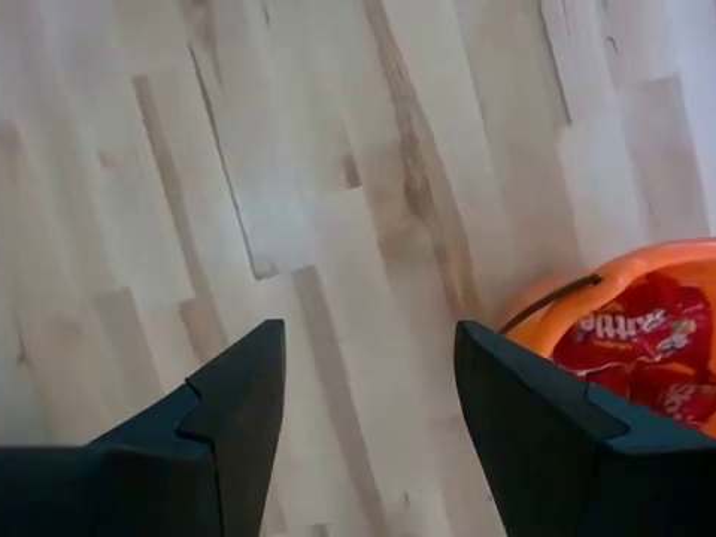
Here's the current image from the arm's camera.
Prompt: Which has the larger distance to the camera, the point at (132, 255) or the point at (628, 337)?
Response: the point at (132, 255)

Prompt: I want to know how far the point at (242, 233) is from the camera. Round it.
Response: 33 cm

Prompt: how about the point at (613, 148), is it farther than 77 cm from the camera
Response: no

Prompt: Compare the depth of the point at (181, 394) and the point at (87, 470); which is closer to the camera?
Response: the point at (87, 470)

Prompt: Estimate the distance from the camera to the point at (394, 211). Round it.
Response: 33 cm

Prompt: How long would a straight line from the point at (613, 148) to the point at (132, 255) be? Round it.
Response: 33 cm

